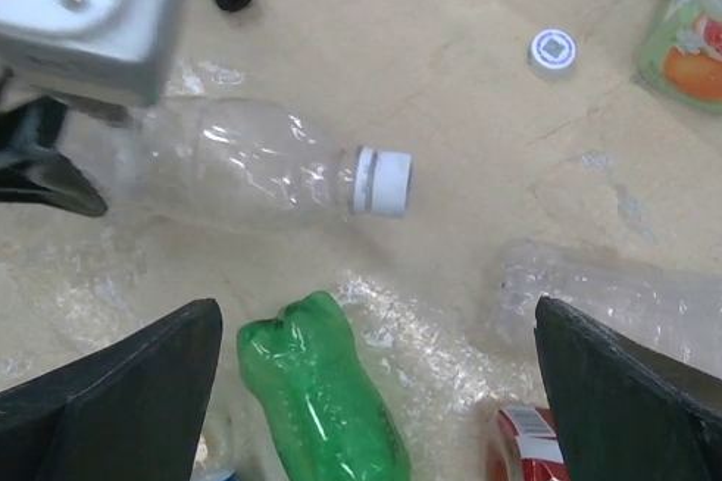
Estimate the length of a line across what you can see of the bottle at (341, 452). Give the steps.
True span ≈ 5.7 cm
Opposite edges: (290, 477), (395, 427)
Span in the image = √((395 − 290)² + (477 − 427)²) = 116 px
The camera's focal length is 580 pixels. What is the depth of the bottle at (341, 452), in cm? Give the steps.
Depth = focal length × true span / span in the image = 580 × 5.7 / 116 = 28.5 cm
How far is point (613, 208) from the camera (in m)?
0.364
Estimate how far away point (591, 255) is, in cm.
35.7
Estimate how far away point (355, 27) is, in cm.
38.6
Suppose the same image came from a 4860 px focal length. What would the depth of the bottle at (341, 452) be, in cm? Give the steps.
Depth = focal length × true span / span in the image = 4860 × 5.7 / 116 = 238.8 cm
